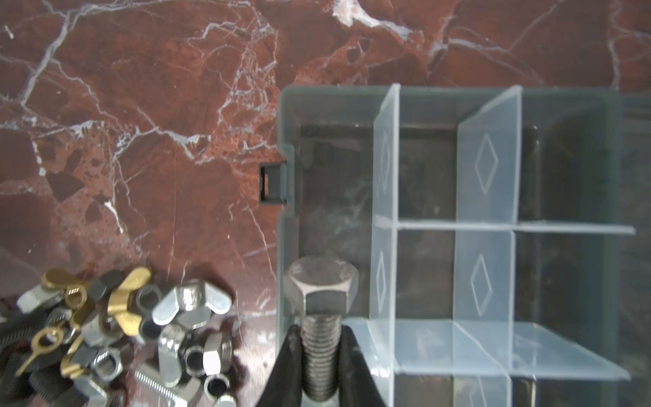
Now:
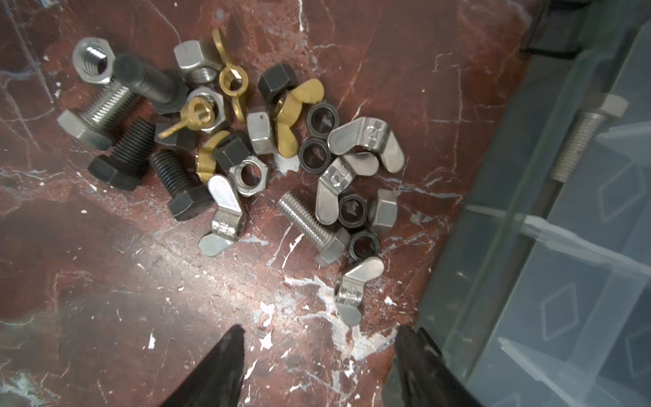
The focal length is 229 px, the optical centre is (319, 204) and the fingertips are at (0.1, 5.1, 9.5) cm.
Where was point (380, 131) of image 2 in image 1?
[194, 292]
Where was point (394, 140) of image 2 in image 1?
[212, 289]
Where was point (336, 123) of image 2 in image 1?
[159, 298]
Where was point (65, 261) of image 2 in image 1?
out of view
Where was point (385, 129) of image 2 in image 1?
[198, 289]
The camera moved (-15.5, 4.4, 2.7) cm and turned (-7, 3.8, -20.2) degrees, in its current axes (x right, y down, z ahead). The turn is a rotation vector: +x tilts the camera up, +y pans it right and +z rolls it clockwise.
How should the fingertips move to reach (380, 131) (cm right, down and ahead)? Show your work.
In image 1: (194, 292)
Lens distortion: small
Corrected for the turn = (194, 292) rotated by (7, -3.8, 20.2) degrees = (159, 214)
Parallax in x = 159 - 380 = -221 px
Pixels from centre = 159 - 319 = -160 px
Depth = (focal length * move right - pixels from centre * move ahead) / parallax = (229 * (-15.5) - (-160) * 2.7) / (-221) = (-3549.5 - (-432)) / (-221) = -3117.5 / (-221) = 14.1 cm
Right of the camera ≈ 3.8 cm
Down from the camera ≈ -4.2 cm
From the fingertips = (right, down, depth) - fingertips = (3.8, -4.2, 14.1) - (0.1, 5.1, 9.5) = (3.7, -9.3, 4.6) cm
Between the fingers? no
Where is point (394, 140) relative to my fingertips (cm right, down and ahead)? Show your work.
In image 1: (212, 289)
Lens distortion: small
Corrected for the turn = (212, 289) rotated by (7, -3.8, 20.2) degrees = (178, 217)
Parallax in x = 178 - 394 = -216 px
Pixels from centre = 178 - 319 = -141 px
Depth = (focal length * move right - pixels from centre * move ahead) / parallax = (229 * (-15.5) - (-141) * 2.7) / (-216) = (-3549.5 - (-380.7)) / (-216) = -3168.8 / (-216) = 14.7 cm
Right of the camera ≈ 4.8 cm
Down from the camera ≈ -3.8 cm
From the fingertips = (right, down, depth) - fingertips = (4.8, -3.8, 14.7) - (0.1, 5.1, 9.5) = (4.7, -8.9, 5.2) cm
Between the fingers? no
